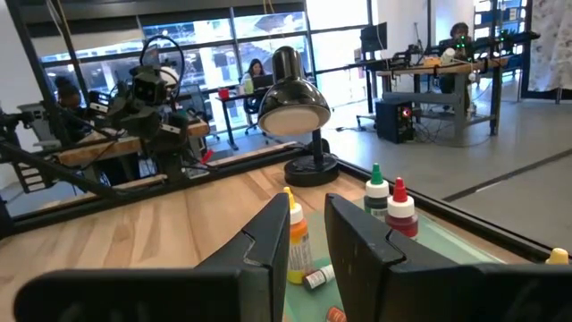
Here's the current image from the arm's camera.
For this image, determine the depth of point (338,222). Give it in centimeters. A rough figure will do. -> 9 centimeters.
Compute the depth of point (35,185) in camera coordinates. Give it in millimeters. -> 1498 millimeters.
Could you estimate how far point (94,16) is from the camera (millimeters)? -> 3485 millimeters.
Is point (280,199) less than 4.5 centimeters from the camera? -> Nope.
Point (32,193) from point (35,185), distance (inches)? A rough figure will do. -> 3 inches.
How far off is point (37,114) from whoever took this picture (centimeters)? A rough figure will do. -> 193 centimeters.
